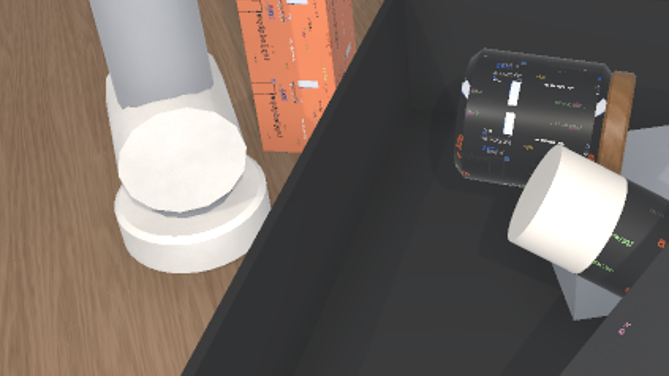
- Give the range difference of pixel [652, 63] relative to pixel [636, 373]. I need it in cm.
- 30.9 cm
- What's the spatial distance between the jar near [538, 114] and pixel [636, 373], in cm?
- 21.8 cm
- What's the range from the camera to pixel [405, 206], in cm?
- 74.3 cm
- Which has the larger depth value, the jar near [538, 114] or pixel [252, 65]?
- Pixel [252, 65]
- What's the range from the camera to pixel [511, 95], in cm?
- 61.6 cm
